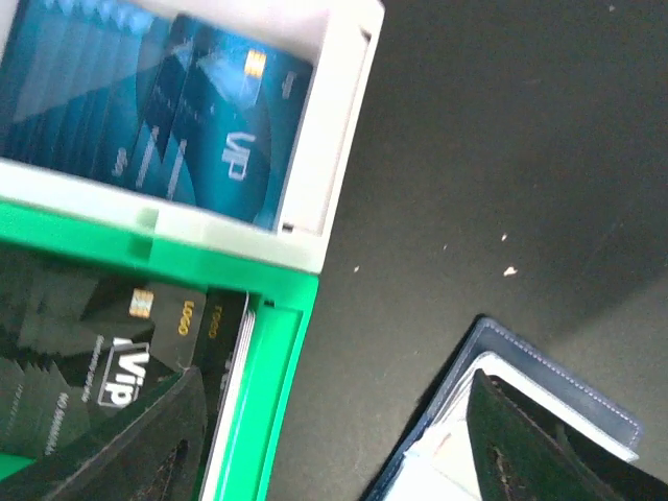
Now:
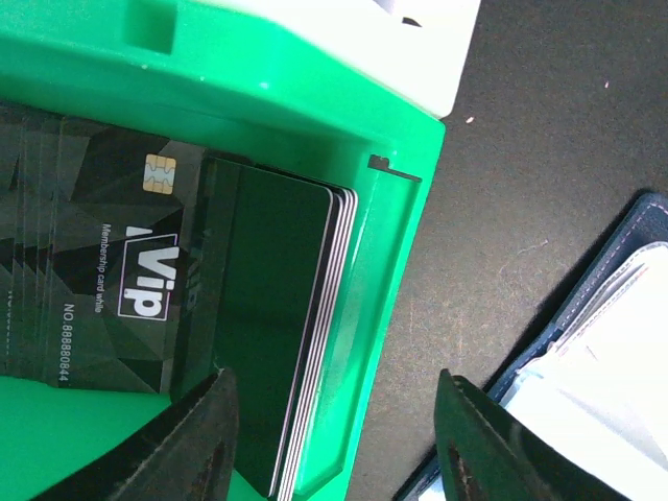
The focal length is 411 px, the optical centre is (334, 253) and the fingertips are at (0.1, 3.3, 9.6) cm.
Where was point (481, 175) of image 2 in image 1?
[367, 306]
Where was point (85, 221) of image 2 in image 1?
[85, 334]
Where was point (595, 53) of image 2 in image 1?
[435, 228]
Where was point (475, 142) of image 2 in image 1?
[360, 283]
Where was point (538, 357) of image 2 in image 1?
[417, 441]
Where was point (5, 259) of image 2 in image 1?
[22, 361]
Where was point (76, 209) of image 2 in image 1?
[81, 326]
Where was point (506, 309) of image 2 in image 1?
[393, 403]
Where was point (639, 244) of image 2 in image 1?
[478, 353]
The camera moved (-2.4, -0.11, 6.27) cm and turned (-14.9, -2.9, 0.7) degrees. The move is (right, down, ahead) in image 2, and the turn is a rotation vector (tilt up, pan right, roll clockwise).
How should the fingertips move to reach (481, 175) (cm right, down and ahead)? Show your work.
Same point in image 1: (367, 306)
Lens distortion: small
With the camera's turn undone = (367, 306) rotated by (14.9, 2.9, -0.7) degrees = (388, 198)
Shift in x = 388 − 481 = -93 px
Pixels from centre = 388 − 334 = 54 px
Depth = (focal length × move right − pixels from centre × move ahead) / shift = (411 × (-2.4) − 54 × 6.27) / (-93) = (-986.4 − 338.58) / (-93) = -1324.98 / (-93) = 14.2 cm
Right of the camera = (x − centre x) × depth / focal length = (481 − 334) × 14.2 / 411 = 5.1 cm
Down from the camera = (y − centre y) × depth / focal length = (175 − 253) × 14.2 / 411 = -2.7 cm
From the fingertips = (right, down, depth) − fingertips = (5.1, -2.7, 14.2) − (0.1, 3.3, 9.6) = (5.0, -6.0, 4.6) cm
Between the fingers? no
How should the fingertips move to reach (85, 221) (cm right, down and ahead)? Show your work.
Same point in image 1: (85, 334)
Lens distortion: small
With the camera's turn undone = (85, 334) rotated by (14.9, 2.9, -0.7) degrees = (117, 228)
Shift in x = 117 − 85 = 32 px
Pixels from centre = 117 − 334 = -217 px
Depth = (focal length × move right − pixels from centre × move ahead) / shift = (411 × (-2.4) − (-217) × 6.27) / 32 = (-986.4 − (-1360.59)) / 32 = 374.19 / 32 = 11.7 cm
Right of the camera = (x − centre x) × depth / focal length = (85 − 334) × 11.7 / 411 = -7.1 cm
Down from the camera = (y − centre y) × depth / focal length = (221 − 253) × 11.7 / 411 = -0.9 cm
From the fingertips = (right, down, depth) − fingertips = (-7.1, -0.9, 11.7) − (0.1, 3.3, 9.6) = (-7.2, -4.2, 2.1) cm
Between the fingers? no
